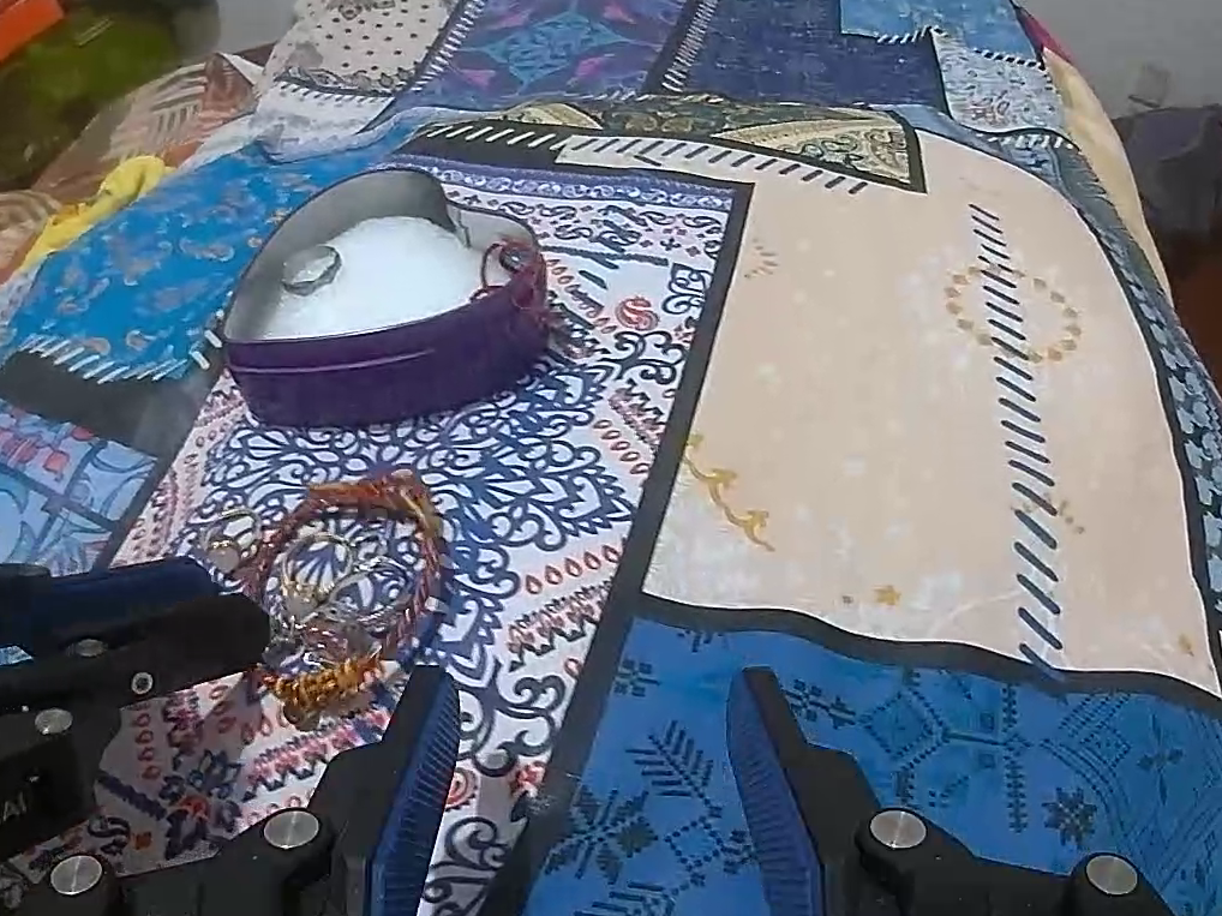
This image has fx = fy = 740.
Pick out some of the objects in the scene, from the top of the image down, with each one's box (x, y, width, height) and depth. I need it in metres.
purple heart-shaped box: [222, 168, 327, 259], 0.208 m
orange beaded bracelet: [230, 468, 217, 256], 0.199 m

